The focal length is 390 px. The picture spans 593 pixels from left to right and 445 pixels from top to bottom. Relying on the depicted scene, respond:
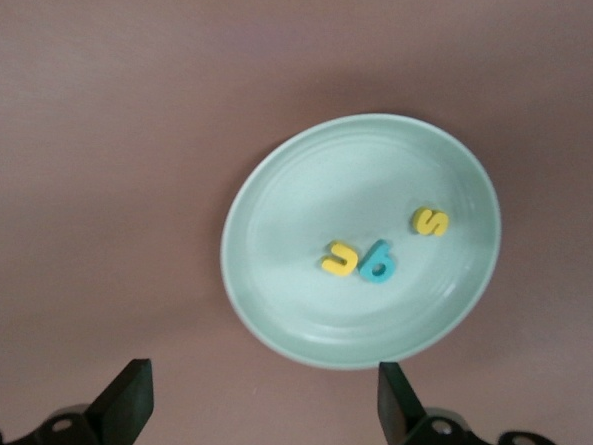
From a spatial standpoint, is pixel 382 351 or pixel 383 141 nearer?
pixel 383 141

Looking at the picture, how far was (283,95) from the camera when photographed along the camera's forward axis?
0.837 ft

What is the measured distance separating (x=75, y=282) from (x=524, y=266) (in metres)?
0.360

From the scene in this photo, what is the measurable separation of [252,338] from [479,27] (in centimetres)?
28.2

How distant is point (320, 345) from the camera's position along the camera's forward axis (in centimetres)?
31.6

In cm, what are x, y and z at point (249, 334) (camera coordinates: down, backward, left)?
(9.5, -32.5, 4.0)

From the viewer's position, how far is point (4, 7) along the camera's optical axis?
22.6 cm

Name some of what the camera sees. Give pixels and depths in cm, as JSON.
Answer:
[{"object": "round pale mint-green plate", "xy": [272, 238], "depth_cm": 28.8}]

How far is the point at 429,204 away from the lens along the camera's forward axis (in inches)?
11.35

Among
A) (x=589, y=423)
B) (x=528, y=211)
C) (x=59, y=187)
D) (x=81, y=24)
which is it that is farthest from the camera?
(x=589, y=423)

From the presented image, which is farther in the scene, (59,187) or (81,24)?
(59,187)

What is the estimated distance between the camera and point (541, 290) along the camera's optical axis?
0.327 m

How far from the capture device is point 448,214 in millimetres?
290

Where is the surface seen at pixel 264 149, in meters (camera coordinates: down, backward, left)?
(-0.050, -0.268, 0.022)

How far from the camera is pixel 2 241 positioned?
0.280 meters

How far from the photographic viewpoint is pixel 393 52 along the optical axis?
0.250 metres

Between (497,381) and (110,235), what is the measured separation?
36.7cm

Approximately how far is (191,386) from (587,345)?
364mm
